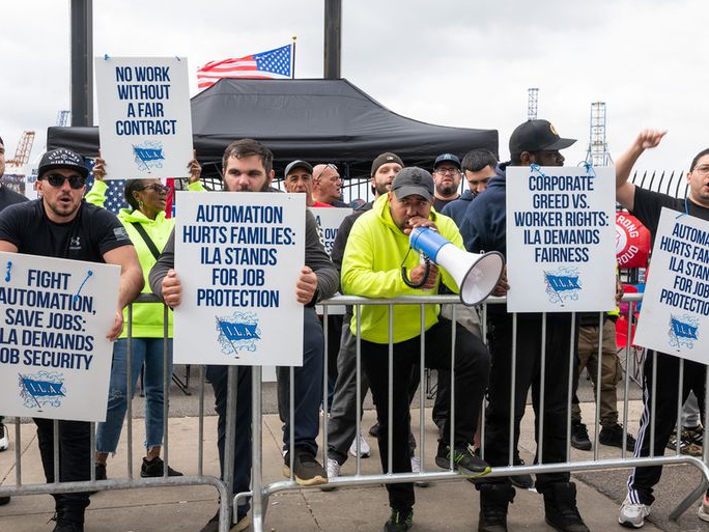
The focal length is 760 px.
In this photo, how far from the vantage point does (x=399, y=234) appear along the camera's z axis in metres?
3.96

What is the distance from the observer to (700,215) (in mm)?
4225

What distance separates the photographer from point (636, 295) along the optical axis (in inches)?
166

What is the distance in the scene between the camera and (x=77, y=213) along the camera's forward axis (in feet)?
12.3

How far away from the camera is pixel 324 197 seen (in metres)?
7.27

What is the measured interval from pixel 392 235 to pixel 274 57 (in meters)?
11.0

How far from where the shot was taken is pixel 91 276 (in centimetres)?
348

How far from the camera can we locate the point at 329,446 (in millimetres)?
5141

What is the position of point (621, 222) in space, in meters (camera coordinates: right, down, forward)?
(2.56, -0.42, 7.38)

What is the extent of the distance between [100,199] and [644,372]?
4128 mm

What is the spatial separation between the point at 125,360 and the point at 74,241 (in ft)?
4.41

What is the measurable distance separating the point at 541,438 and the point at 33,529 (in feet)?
9.26

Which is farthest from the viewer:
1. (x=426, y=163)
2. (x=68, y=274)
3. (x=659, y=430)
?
(x=426, y=163)

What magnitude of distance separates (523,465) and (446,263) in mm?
1431

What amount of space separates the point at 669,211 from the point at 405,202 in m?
1.41

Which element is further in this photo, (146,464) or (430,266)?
(146,464)

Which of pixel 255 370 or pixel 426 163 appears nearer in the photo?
pixel 255 370

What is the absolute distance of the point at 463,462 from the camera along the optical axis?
386 cm

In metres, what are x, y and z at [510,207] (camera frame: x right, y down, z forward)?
(0.80, -0.30, 3.91)

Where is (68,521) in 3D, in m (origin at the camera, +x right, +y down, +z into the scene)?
(-1.39, 1.24, 3.66)

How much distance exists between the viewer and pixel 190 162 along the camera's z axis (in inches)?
187

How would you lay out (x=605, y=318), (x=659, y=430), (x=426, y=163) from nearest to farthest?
(x=659, y=430) < (x=605, y=318) < (x=426, y=163)
